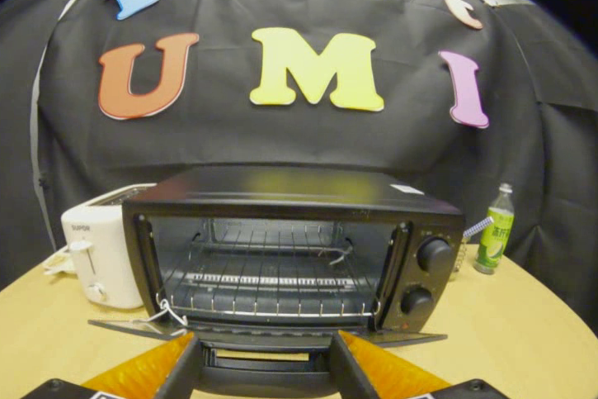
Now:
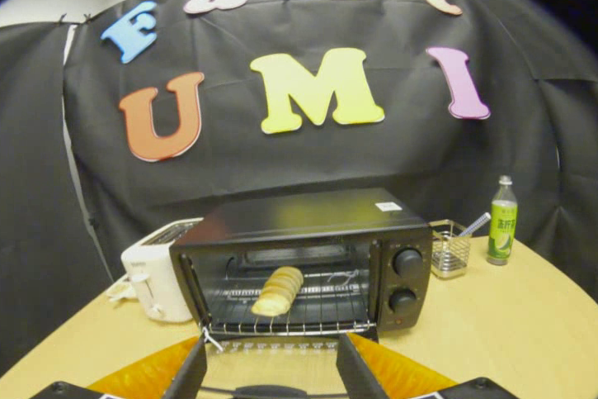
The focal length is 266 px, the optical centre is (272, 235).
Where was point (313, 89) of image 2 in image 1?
[314, 67]
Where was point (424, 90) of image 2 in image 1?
[428, 89]
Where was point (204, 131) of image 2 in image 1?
[184, 93]
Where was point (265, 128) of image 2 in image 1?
[253, 98]
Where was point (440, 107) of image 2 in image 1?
[441, 108]
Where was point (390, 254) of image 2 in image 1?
[418, 242]
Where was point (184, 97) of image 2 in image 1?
[171, 56]
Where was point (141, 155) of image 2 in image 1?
[109, 112]
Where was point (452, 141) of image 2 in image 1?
[447, 144]
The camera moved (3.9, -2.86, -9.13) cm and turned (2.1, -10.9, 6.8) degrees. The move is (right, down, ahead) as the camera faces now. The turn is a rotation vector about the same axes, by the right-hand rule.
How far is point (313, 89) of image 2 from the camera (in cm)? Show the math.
Match in image 1: (314, 67)
Lens distortion: too large to triangulate
Estimated depth: about 64.8 cm
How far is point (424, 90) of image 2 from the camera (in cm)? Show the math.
Match in image 1: (428, 89)
Lens distortion: too large to triangulate
Estimated depth: about 57.6 cm
